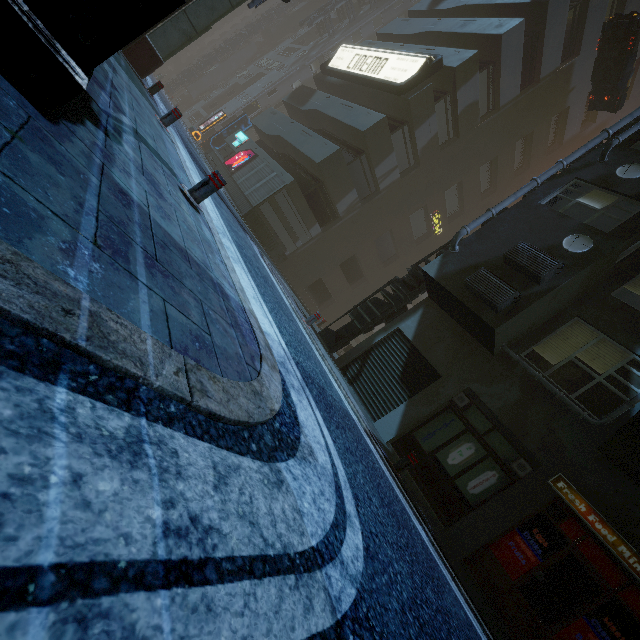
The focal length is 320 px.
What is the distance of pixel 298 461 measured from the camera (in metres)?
2.17

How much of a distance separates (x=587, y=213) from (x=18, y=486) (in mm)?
12166

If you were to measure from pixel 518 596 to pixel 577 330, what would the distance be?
260 inches

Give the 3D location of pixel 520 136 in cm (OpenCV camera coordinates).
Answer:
(1391, -1273, 2220)

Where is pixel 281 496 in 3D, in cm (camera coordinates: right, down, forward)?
(-19, 88, 159)

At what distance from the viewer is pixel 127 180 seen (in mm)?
2564

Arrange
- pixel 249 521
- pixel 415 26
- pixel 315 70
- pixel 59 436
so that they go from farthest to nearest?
pixel 315 70 > pixel 415 26 > pixel 249 521 > pixel 59 436

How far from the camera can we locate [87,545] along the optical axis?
0.68 meters

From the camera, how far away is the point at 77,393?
928 millimetres

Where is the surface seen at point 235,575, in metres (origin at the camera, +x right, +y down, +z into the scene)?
(-0.26, 0.80, 1.00)

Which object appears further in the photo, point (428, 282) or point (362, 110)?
point (362, 110)

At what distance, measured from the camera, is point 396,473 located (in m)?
6.70

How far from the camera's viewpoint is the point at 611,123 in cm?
2527

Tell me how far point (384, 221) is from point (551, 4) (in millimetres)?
13884

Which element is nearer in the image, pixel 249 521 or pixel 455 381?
pixel 249 521

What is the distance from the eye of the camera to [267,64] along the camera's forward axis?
142ft

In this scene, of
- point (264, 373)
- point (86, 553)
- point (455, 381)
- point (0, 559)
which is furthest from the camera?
point (455, 381)

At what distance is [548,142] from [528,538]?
28.5 meters

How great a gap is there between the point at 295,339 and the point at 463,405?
18.8 ft

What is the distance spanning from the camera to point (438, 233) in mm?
24797

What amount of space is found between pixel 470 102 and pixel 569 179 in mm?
12672

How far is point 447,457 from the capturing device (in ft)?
28.4
